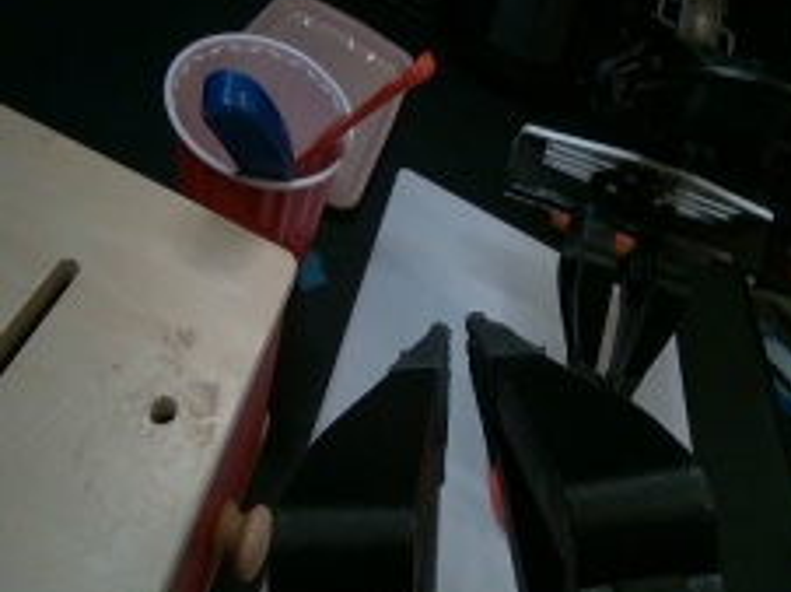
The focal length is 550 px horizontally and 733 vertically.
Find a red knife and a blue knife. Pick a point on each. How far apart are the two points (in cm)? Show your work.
Red knife: pixel (386, 96), depth ≈ 24.6 cm
Blue knife: pixel (250, 117), depth ≈ 21.4 cm
Gap across the image ≈ 5.2 cm
Depth gap = 24.6 − 21.4 = 3.2 cm
Total distance = √(gap across the image² + depth gap²) = √(5.2² + 3.2²) = 6.1 cm
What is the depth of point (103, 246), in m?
0.206
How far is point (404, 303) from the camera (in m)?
0.385
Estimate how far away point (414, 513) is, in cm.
7.2
